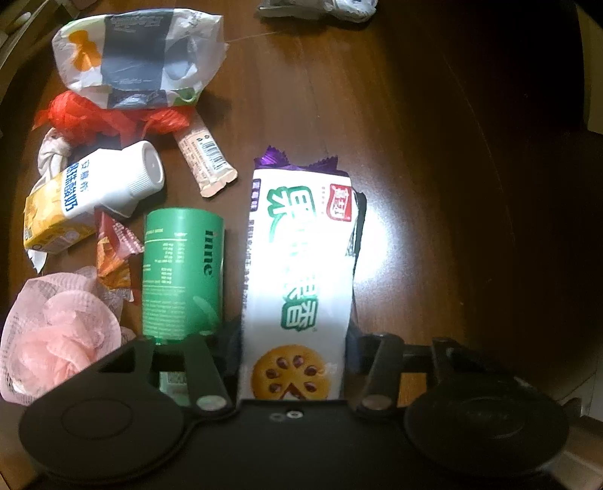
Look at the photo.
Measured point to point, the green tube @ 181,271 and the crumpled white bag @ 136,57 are 13.4 centimeters apart.
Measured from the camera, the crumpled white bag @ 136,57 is 11.6 centimeters away.
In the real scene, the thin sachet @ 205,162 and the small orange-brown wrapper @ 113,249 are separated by 8.2 centimeters, point to point.
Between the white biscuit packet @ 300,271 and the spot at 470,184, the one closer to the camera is the white biscuit packet @ 300,271.
